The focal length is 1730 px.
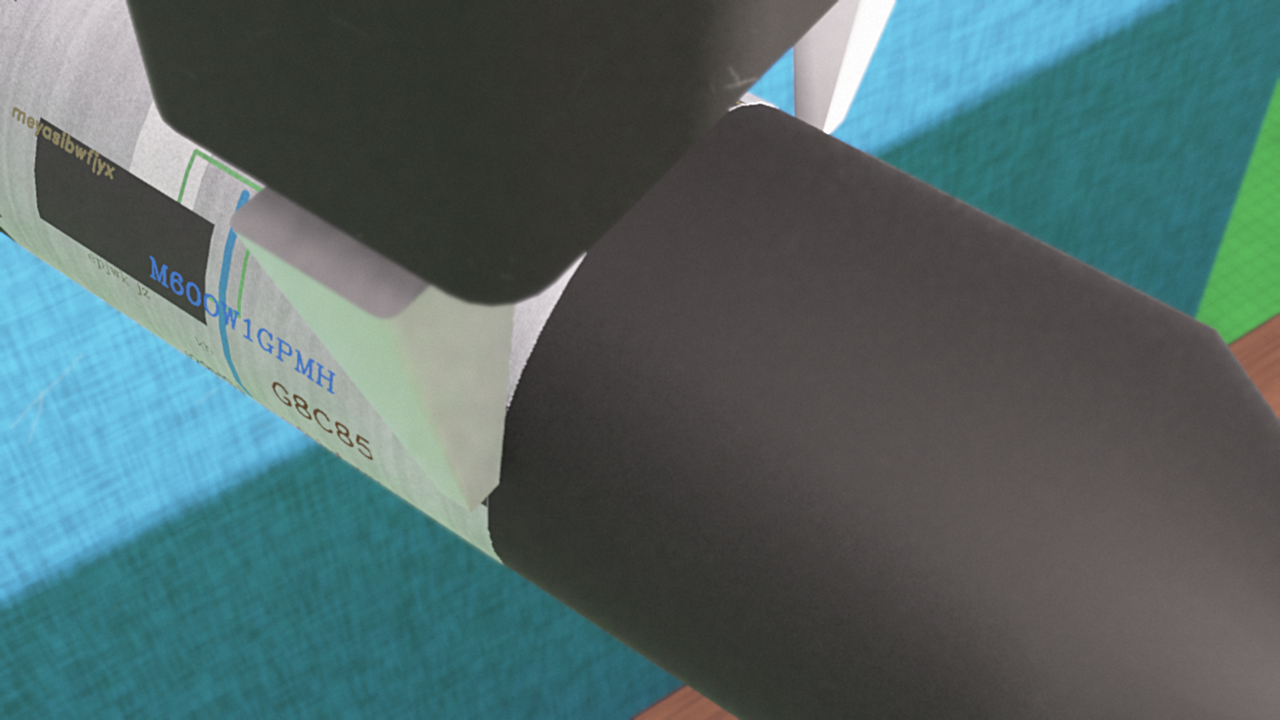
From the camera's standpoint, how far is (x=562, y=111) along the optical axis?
0.526 ft

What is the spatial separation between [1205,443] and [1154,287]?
3.749 ft

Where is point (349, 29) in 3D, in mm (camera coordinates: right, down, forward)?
(-26, -30, 155)

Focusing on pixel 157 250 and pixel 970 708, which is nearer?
pixel 970 708

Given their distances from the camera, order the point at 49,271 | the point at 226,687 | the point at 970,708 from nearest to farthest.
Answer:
the point at 970,708 < the point at 49,271 < the point at 226,687

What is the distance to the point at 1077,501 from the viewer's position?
22.2 cm

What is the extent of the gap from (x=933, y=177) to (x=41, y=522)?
1.783ft

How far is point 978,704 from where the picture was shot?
0.225 m

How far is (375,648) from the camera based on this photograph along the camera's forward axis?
1.005 meters

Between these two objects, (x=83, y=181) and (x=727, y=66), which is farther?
(x=83, y=181)

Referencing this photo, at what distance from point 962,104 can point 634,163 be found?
2.792 ft

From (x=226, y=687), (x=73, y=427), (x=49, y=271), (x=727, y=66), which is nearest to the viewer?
(x=727, y=66)

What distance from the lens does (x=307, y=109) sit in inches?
6.64

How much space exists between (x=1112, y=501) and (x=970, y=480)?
1.8 cm

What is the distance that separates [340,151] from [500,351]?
0.179 ft

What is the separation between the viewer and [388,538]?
941mm

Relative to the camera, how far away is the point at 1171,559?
0.224m

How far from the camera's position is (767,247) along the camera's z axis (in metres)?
0.245

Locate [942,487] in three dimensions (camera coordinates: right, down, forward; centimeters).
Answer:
(4.0, 1.7, 22.6)

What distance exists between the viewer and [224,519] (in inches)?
33.40

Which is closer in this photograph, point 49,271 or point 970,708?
point 970,708

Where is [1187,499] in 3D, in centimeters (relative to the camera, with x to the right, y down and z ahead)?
(7.1, 1.8, 22.6)

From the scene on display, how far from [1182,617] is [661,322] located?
8.0 centimetres
